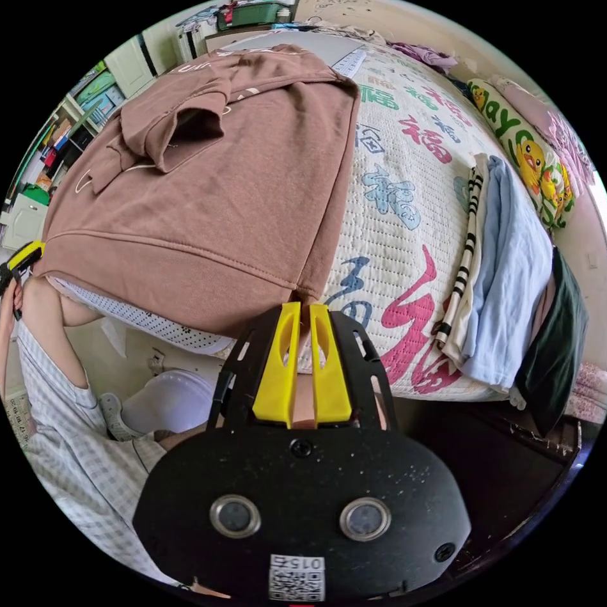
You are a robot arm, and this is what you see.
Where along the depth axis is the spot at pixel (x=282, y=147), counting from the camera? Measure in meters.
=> 0.186 m
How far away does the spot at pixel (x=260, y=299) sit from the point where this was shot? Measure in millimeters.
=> 182 mm
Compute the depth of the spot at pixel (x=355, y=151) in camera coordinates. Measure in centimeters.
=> 21.2 cm
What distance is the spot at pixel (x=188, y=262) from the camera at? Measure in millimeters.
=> 164 mm
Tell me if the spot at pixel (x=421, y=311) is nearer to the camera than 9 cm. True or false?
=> false
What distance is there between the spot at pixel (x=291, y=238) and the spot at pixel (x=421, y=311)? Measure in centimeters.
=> 19.3 cm
